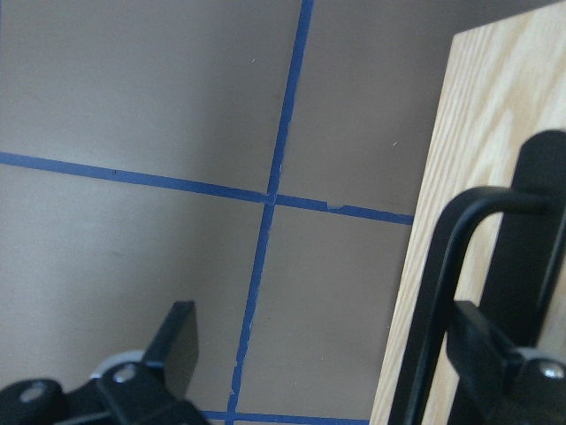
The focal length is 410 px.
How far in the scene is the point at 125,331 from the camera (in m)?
0.396

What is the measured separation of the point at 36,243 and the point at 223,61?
0.228 m

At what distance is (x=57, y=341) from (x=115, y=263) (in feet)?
0.317

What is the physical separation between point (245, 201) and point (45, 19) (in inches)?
8.47

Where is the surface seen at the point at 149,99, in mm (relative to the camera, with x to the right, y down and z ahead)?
(-119, -94, 348)

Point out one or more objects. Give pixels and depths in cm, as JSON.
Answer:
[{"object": "bar", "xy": [442, 291], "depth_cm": 13.2}]

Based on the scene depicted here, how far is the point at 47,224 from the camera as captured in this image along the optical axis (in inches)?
14.25

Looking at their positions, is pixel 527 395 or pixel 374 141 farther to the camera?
pixel 374 141

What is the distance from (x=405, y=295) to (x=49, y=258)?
30.8cm

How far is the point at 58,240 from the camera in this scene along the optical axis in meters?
0.367

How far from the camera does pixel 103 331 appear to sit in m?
0.393

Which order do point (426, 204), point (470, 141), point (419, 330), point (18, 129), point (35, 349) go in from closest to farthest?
point (419, 330)
point (470, 141)
point (426, 204)
point (18, 129)
point (35, 349)

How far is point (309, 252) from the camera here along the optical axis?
0.401 metres

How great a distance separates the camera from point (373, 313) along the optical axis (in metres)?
0.427

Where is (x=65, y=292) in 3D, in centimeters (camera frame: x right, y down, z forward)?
(-20.6, 7.5, 37.9)

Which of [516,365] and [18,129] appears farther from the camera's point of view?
[18,129]

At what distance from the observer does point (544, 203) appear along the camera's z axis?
0.440 feet

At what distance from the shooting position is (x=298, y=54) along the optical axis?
35.5cm
